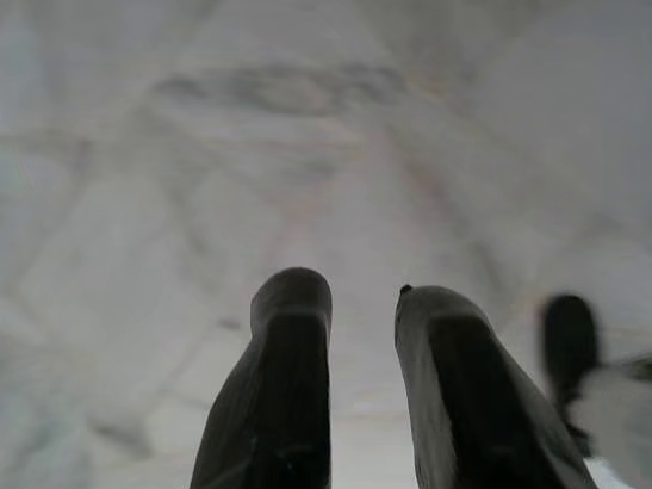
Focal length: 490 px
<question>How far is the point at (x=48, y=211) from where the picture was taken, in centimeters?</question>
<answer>About 80.5 cm</answer>
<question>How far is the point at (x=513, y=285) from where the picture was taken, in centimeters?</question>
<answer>About 61.3 cm</answer>
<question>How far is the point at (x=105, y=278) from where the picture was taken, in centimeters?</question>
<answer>About 76.8 cm</answer>
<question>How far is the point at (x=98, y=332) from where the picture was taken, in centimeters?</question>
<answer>About 76.3 cm</answer>
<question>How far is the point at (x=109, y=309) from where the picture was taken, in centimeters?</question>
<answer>About 76.1 cm</answer>
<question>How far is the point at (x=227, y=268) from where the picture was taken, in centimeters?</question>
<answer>About 69.4 cm</answer>
